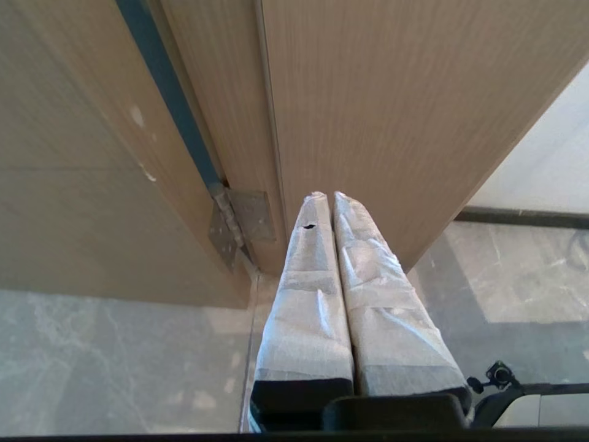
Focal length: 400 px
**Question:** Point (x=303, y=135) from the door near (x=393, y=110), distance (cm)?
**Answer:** about 7.3 cm

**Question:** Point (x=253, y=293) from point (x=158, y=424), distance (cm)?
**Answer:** about 25.9 cm

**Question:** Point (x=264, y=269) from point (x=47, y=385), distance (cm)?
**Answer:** about 41.3 cm

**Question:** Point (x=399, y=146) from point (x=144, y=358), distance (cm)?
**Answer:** about 57.4 cm

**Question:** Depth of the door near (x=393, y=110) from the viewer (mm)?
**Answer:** about 279 mm

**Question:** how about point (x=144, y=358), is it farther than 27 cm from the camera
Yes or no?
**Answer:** yes

